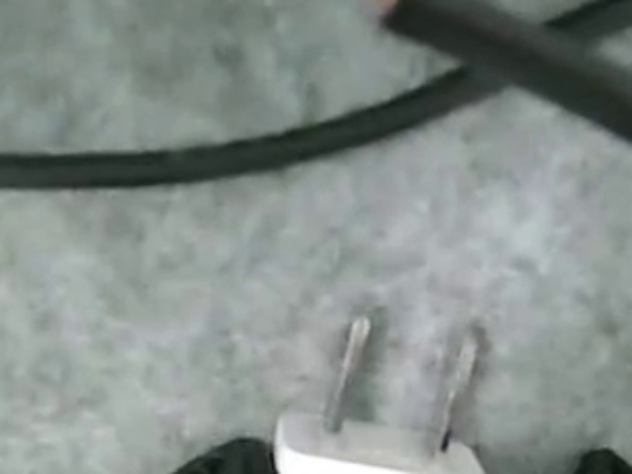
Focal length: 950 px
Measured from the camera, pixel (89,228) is 10.5 cm away.
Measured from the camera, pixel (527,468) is 11.9 cm away.
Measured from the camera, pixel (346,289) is 11.0 cm away.
